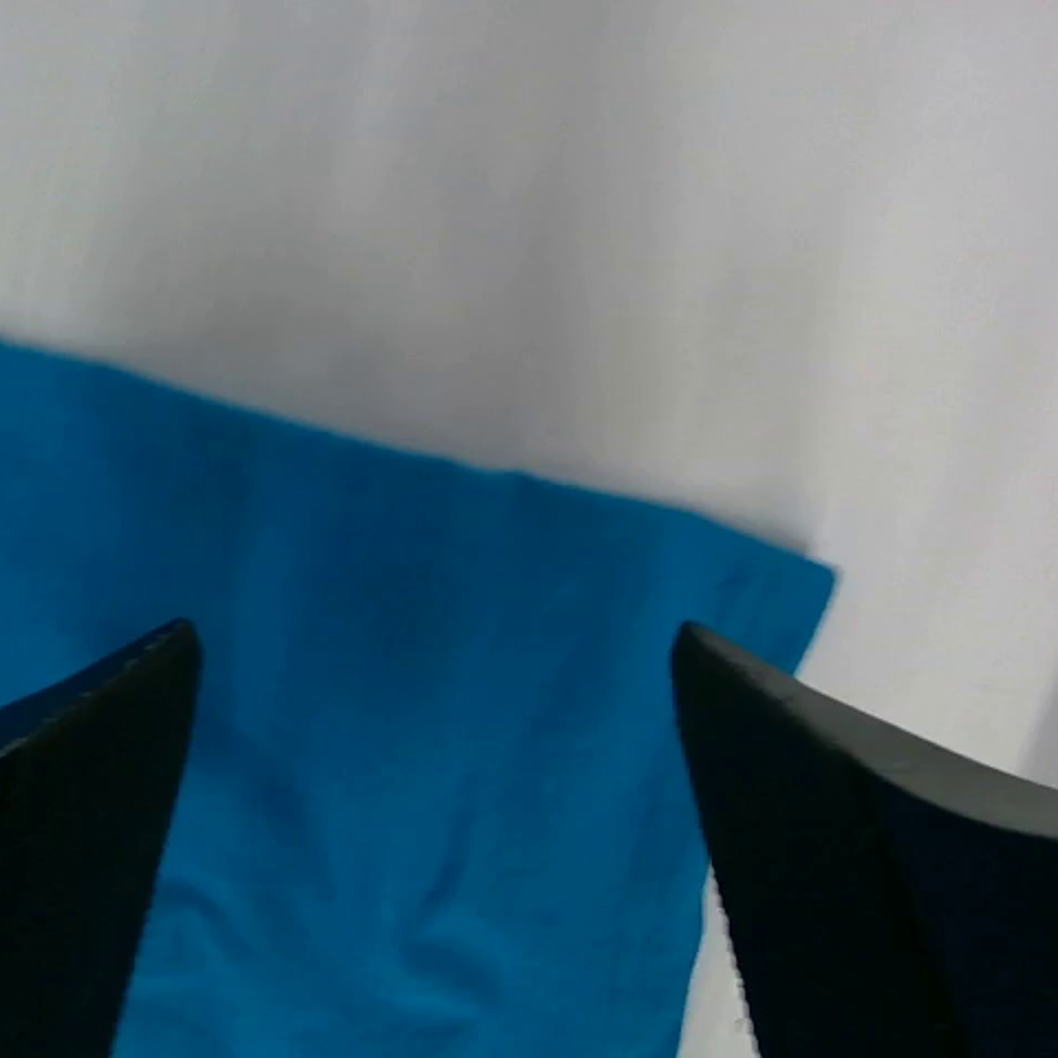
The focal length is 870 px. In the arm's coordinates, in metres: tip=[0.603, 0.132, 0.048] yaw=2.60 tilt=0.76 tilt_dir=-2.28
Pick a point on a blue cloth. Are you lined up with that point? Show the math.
Blue cloth: pixel (437, 854)
Going straight down, the gripper lands at: (421, 604)
Offset right in the picture ≈ 0.004 m
Offset up in the picture ≈ -0.056 m
Picture right, in the arm's axes = (cos(yaw), sin(yaw)) = (cos(2.60), sin(2.60)) = (-0.857, 0.516)
Picture up, in the arm's axes = (-sin(yaw), cos(yaw)) = (-0.516, -0.857)
Move = offset right * picture right + offset up * picture up = 0.004 * (-0.857, 0.516) + (-0.056) * (-0.516, -0.857) = (0.025, 0.050) m
Target = tip + move = (0.603, 0.132) + (0.025, 0.050) = (0.628, 0.182) m
Length of the move = sqrt(0.025^2 + 0.050^2) = 0.056 m
Lined up (within 0.02 m)? 0.056 >= 0.02, so no
